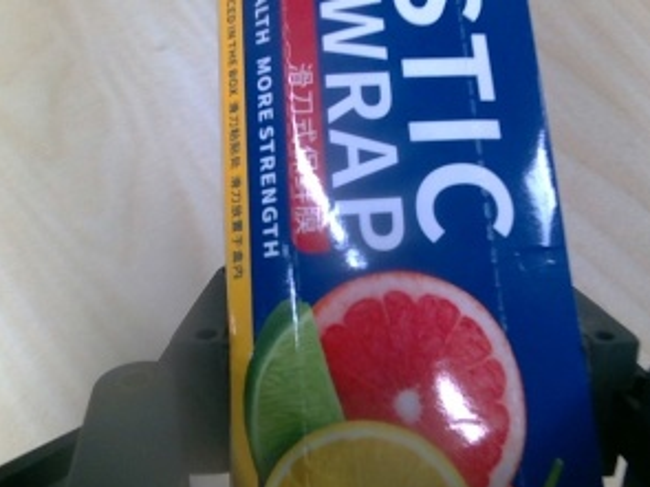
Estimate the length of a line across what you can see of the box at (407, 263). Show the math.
Physical size ≈ 4.5 cm
Endpoints: (229, 269), (568, 259)
Size in pixels = √((568 - 229)² + (269 - 259)²) = 339 px
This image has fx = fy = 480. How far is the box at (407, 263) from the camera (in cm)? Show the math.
Distance = focal length × physical size / size in pixels = 480 × 4.5 / 339 = 6.4 cm
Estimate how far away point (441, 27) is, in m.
0.067
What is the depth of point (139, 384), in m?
0.066
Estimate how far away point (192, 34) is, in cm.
14.4
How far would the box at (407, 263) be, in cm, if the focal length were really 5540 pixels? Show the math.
Distance = focal length × physical size / size in pixels = 5540 × 4.5 / 339 = 73.5 cm
